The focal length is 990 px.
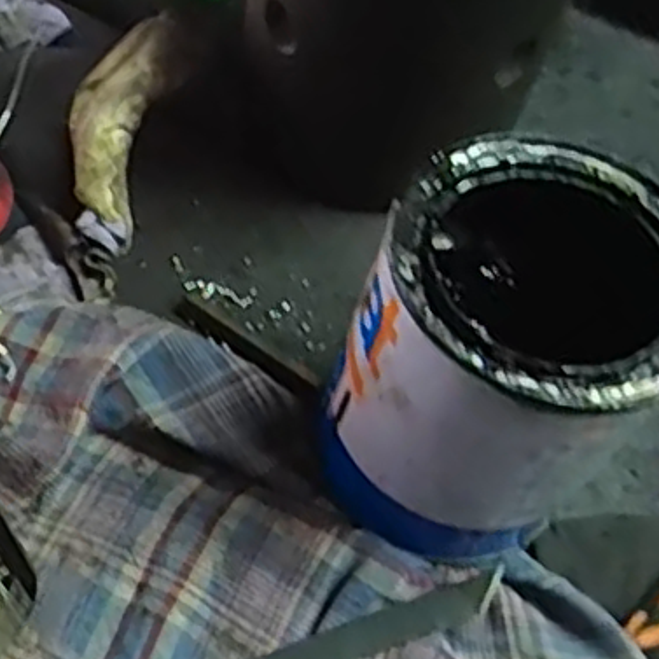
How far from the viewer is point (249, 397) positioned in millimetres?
336

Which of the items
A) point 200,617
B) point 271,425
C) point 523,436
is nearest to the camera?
point 523,436

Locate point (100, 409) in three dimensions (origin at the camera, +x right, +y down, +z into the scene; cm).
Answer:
(-7.7, 2.7, 32.5)

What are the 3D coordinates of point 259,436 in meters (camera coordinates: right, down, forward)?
(-0.024, 0.036, 0.330)

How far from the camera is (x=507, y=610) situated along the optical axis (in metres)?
0.31

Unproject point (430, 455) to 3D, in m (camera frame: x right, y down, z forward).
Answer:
(0.026, 0.034, 0.273)

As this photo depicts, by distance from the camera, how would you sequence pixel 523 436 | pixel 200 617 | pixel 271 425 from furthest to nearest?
pixel 271 425 → pixel 200 617 → pixel 523 436

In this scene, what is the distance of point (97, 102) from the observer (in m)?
0.37

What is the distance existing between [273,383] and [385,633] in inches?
3.62

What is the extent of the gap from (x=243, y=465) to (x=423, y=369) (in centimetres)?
9.3

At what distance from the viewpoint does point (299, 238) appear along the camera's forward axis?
1.272 feet

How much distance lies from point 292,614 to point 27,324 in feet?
0.44

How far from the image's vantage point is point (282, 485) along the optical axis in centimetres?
32.5

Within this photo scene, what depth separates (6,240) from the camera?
0.37 m

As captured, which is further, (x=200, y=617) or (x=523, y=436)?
(x=200, y=617)

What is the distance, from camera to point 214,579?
11.97 inches

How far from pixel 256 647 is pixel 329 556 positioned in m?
0.04

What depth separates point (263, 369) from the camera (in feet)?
1.15

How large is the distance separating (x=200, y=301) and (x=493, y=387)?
0.521 ft

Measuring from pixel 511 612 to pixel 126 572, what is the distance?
0.12 m

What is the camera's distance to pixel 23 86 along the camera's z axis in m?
0.38

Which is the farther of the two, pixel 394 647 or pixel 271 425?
pixel 271 425
